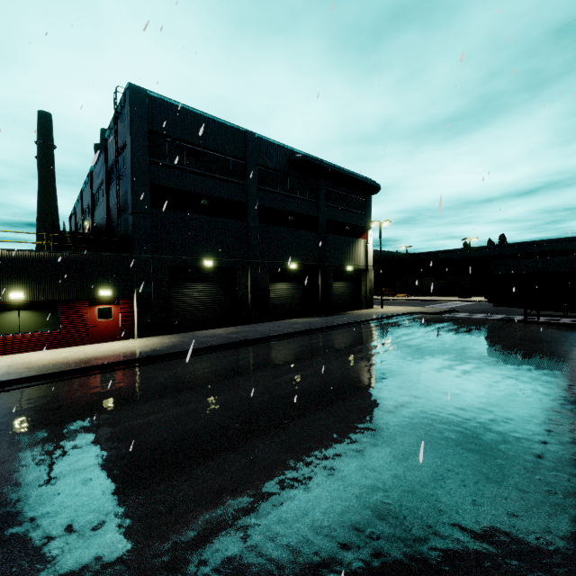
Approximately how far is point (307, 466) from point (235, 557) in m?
1.90

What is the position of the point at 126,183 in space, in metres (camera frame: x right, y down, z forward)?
(-10.43, -6.77, 18.59)

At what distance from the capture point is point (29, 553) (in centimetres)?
347

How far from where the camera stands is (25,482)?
4.77 meters

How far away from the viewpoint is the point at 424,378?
943 centimetres

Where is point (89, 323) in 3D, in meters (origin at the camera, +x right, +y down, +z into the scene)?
(-10.78, 1.93, 15.65)

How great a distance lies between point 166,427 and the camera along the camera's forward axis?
6527mm

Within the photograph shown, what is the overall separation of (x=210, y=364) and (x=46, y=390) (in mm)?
5228

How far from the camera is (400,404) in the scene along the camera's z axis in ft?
24.5

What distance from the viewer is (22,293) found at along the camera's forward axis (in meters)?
13.7

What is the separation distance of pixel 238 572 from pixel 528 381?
32.4 ft

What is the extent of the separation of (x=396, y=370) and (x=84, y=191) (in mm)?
39338

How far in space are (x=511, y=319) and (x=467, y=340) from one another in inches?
435

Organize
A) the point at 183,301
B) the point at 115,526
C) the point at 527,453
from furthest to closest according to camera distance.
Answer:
the point at 183,301, the point at 527,453, the point at 115,526

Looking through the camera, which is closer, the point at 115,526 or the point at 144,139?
the point at 115,526

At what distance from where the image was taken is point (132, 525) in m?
3.86

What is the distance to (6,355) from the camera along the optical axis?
13.2 meters

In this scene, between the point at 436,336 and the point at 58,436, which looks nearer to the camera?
the point at 58,436

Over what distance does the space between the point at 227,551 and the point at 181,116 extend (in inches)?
871

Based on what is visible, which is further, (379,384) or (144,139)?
(144,139)

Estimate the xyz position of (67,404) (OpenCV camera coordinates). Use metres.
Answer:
(-6.16, 3.25, 8.02)

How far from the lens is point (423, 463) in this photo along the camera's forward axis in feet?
16.5

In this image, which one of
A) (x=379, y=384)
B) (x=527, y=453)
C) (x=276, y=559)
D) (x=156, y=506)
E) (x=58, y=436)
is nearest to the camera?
(x=276, y=559)
